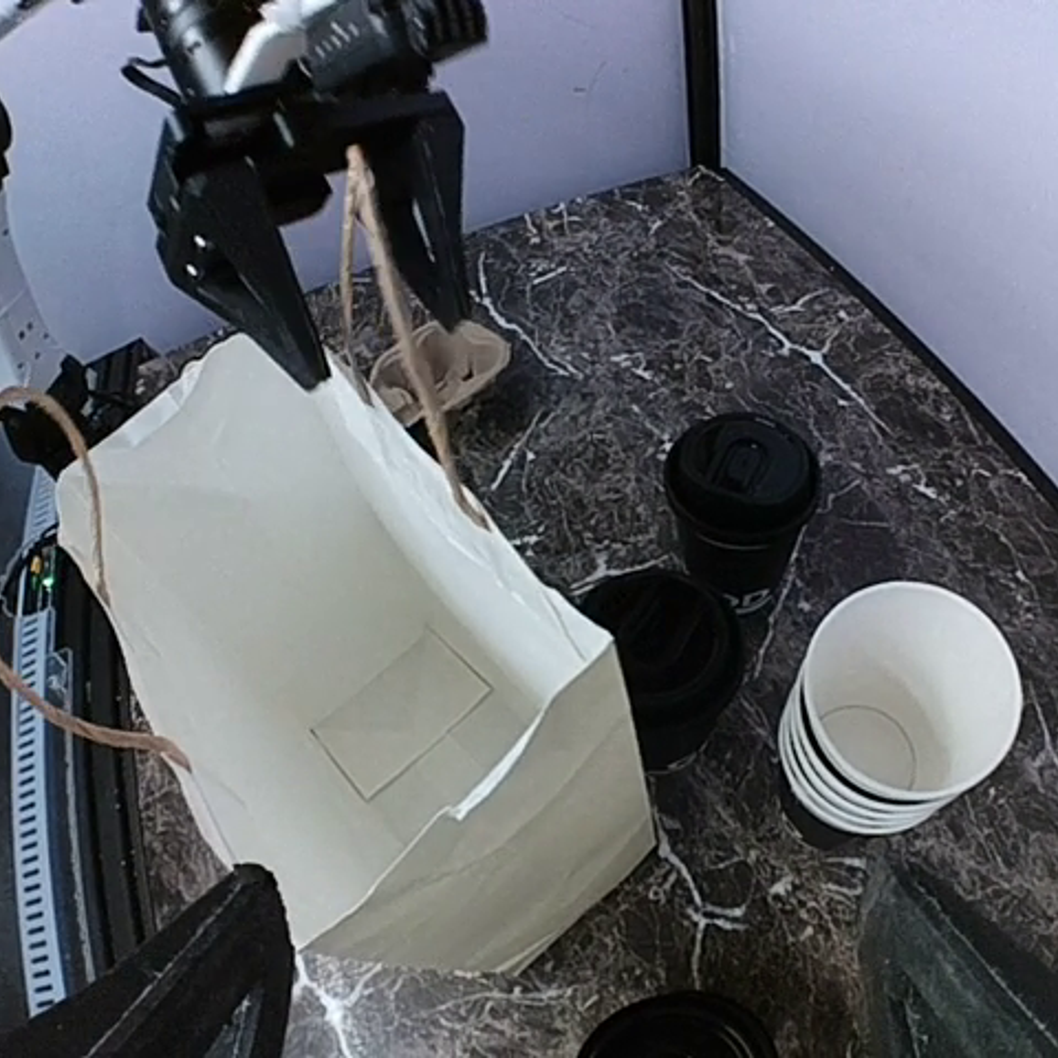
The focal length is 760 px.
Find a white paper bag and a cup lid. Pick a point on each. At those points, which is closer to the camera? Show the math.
White paper bag: pixel (402, 726), depth ≈ 46.3 cm
Cup lid: pixel (743, 474), depth ≈ 40.0 cm
Depths: 40.0 < 46.3
Answer: cup lid
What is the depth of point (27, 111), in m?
0.53
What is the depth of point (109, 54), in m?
0.53
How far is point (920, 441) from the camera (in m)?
0.55
